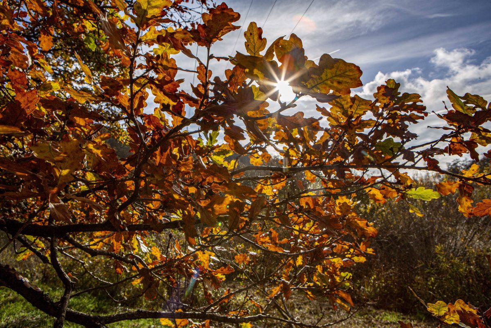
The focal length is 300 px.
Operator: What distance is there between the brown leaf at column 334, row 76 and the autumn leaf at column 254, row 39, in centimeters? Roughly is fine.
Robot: 17 cm
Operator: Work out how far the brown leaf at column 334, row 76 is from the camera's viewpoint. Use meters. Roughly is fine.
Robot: 0.47 m
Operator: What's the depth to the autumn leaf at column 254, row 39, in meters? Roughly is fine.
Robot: 0.54 m
